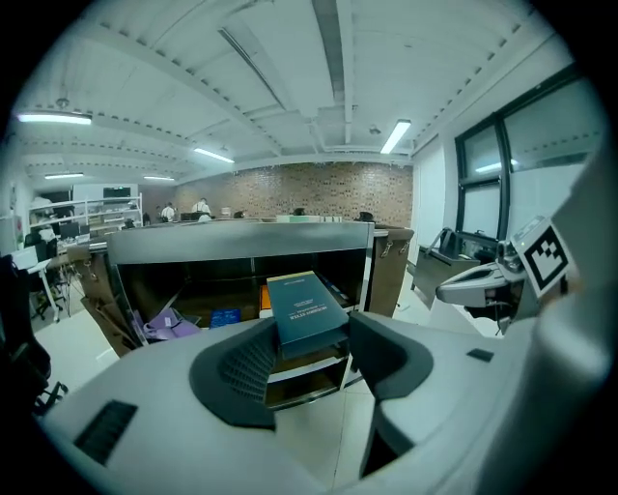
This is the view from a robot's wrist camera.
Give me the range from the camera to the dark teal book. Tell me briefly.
Looking through the camera, the dark teal book is about 0.10 meters away.
